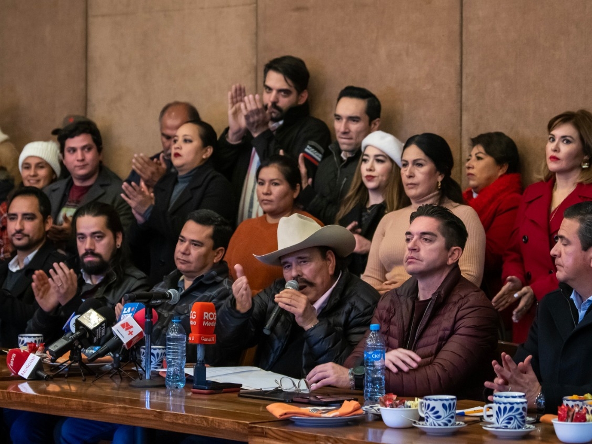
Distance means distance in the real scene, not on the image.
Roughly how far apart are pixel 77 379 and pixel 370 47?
474 cm

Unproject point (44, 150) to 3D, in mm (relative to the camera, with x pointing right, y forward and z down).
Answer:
(-1713, 12116, -490)

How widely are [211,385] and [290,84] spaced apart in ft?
15.8

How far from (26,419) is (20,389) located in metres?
1.16

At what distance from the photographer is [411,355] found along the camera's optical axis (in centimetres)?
596

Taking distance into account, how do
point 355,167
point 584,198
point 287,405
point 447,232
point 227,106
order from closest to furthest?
1. point 287,405
2. point 447,232
3. point 584,198
4. point 355,167
5. point 227,106

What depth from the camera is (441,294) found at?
6377 mm

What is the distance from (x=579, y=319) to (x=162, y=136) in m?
6.00

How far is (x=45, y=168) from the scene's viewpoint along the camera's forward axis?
12.1 meters

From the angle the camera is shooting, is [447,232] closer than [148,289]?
Yes

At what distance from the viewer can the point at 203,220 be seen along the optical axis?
8.61 metres

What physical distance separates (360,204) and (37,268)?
81.8 inches

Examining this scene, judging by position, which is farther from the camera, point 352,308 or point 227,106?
point 227,106

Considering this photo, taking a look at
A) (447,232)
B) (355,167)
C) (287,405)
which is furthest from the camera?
(355,167)

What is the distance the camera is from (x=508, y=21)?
988cm

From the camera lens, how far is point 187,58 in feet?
41.3

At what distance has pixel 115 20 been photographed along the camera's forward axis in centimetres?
1323

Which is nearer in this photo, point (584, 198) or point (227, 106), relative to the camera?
point (584, 198)

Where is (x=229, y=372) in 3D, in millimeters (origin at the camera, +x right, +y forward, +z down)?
(-253, 6706, 568)

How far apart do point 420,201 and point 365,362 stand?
2528 millimetres

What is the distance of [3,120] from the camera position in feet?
46.9

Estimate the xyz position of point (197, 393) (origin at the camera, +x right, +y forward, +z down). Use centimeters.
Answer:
(-33, 591, 57)

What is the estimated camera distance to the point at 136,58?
13.0 m
